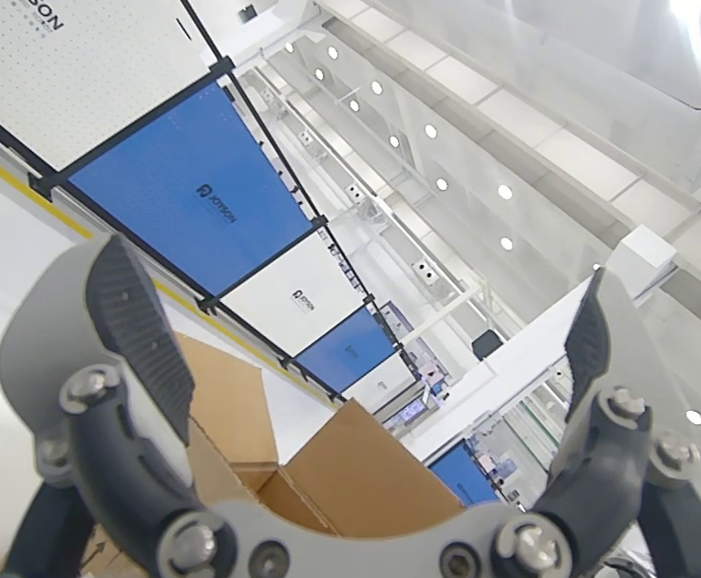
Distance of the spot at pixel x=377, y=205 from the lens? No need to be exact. 10.3 m
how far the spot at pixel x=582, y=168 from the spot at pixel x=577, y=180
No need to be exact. 0.3 m
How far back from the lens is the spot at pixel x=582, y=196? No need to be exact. 8.6 m
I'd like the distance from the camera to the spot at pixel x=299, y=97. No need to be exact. 11.1 m
